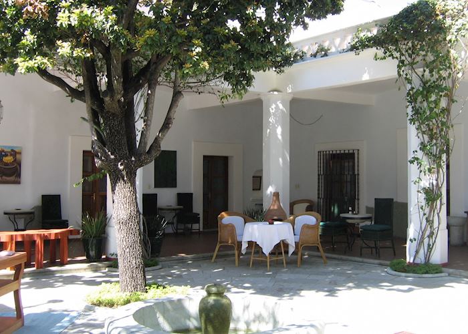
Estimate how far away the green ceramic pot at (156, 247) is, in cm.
917.2
